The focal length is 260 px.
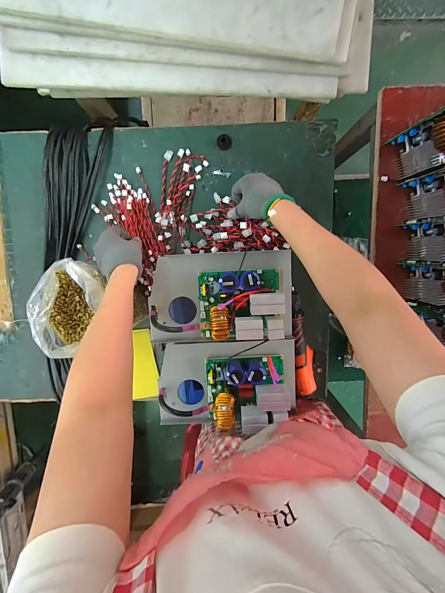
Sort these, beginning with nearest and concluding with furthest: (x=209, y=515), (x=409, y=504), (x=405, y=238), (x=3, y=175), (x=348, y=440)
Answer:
(x=409, y=504) < (x=209, y=515) < (x=348, y=440) < (x=405, y=238) < (x=3, y=175)

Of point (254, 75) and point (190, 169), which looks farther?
point (190, 169)

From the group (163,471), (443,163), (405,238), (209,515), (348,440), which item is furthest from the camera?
(163,471)

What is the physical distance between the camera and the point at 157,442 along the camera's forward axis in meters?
1.449

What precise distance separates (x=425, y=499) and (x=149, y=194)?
597mm

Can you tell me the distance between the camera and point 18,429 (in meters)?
0.712

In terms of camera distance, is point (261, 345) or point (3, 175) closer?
point (261, 345)

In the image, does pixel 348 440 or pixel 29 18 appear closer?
pixel 348 440

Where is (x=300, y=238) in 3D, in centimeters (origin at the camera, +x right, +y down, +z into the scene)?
(12.0, -8.8, 39.7)

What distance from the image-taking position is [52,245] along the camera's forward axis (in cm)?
56.6

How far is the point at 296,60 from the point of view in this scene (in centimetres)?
42.7

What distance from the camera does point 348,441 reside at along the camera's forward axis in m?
0.249

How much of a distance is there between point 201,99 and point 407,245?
3.324 ft

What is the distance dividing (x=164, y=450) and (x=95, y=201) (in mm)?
1381

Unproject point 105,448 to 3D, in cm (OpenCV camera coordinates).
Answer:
(-12.7, 16.5, 28.2)

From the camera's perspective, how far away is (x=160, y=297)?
0.507 m

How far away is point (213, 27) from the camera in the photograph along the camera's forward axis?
41.5 cm

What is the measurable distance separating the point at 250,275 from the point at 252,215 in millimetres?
109

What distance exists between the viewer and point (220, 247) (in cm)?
55.6

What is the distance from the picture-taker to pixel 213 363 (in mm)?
504

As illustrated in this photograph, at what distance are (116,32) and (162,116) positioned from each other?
2.457 ft

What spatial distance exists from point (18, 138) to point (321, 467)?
76.2 cm

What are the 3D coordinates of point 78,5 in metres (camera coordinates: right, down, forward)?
(-0.232, -0.469, 0.419)
